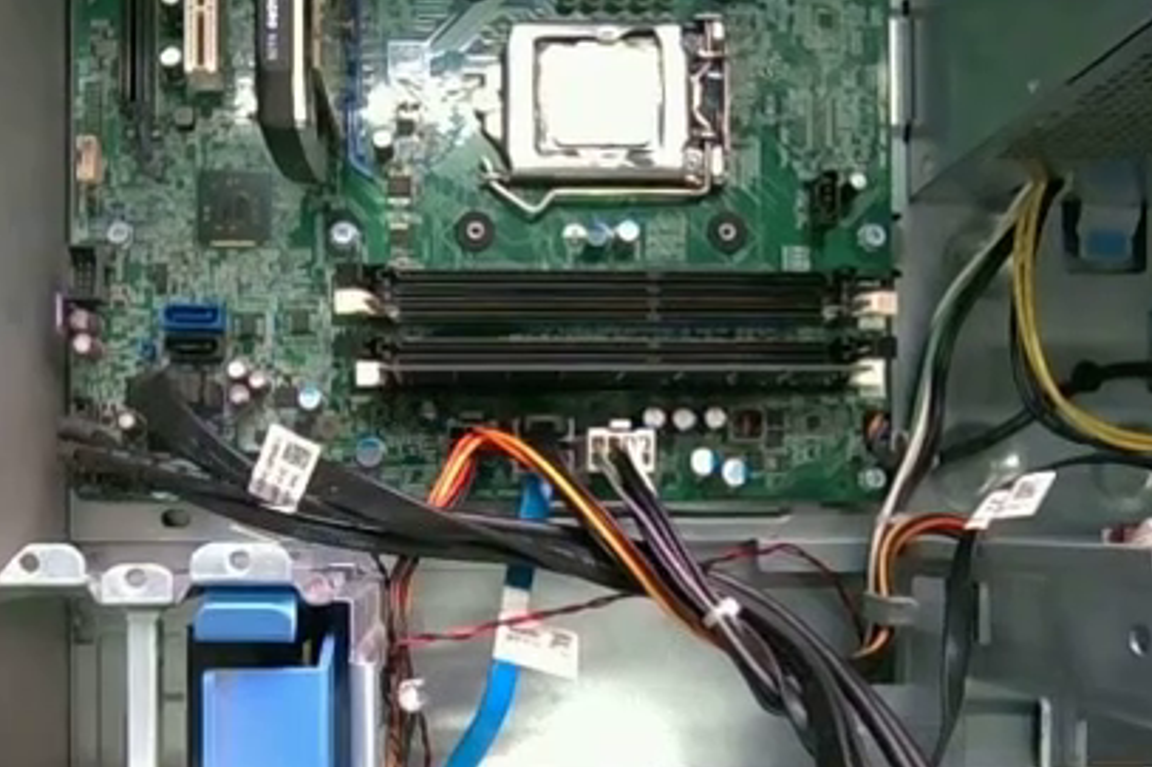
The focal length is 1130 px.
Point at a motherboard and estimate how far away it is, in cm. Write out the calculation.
Location: (459, 140)
Opposite edges: (75, 179), (887, 179)
Apparent size = 887 - 75 = 812 px
True size ~ 23.9 cm
Distance = focal length * true size / apparent size = 1130 * 23.9 / 812 = 33.3 cm
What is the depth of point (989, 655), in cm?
27.3
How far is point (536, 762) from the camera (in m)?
0.35
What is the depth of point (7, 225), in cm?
28.8
